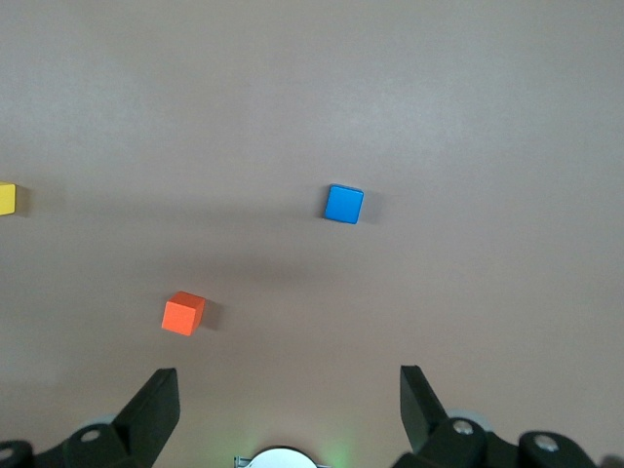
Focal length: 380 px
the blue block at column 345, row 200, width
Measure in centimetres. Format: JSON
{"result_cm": 4.8}
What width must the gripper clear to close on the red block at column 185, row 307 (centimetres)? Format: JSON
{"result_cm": 5.9}
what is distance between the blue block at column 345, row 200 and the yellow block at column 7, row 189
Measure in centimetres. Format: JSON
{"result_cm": 55.4}
